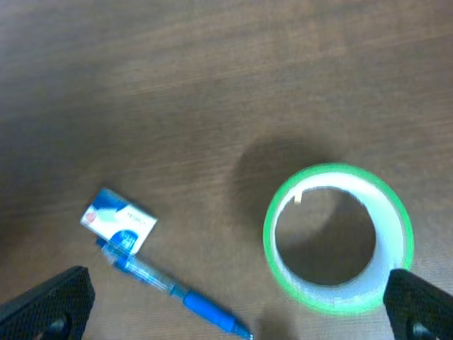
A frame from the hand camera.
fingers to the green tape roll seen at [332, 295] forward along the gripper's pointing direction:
76 mm
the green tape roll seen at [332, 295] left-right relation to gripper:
right
